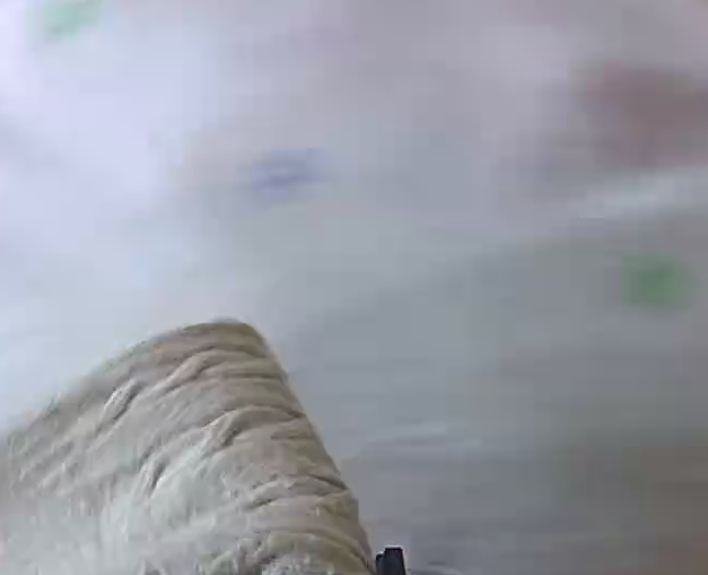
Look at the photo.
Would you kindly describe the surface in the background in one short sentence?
It is a pale, greyish-white surface, too blurred to identify.

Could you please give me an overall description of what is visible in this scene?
A beige, wrinkled, fabric-like shape fills the lower left of the view. Behind it everything is badly blurred, with a couple of green spots, a bluish mark and a reddish-brown patch. None of those coloured marks can be clearly identified.

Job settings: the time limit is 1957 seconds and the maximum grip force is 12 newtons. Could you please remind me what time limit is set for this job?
The time limit is 1957 seconds.

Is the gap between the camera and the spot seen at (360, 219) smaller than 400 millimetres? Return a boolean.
True

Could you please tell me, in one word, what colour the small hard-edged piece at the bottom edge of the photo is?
Black

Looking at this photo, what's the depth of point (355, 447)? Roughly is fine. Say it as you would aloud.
Two hundred thirty-two millimetres

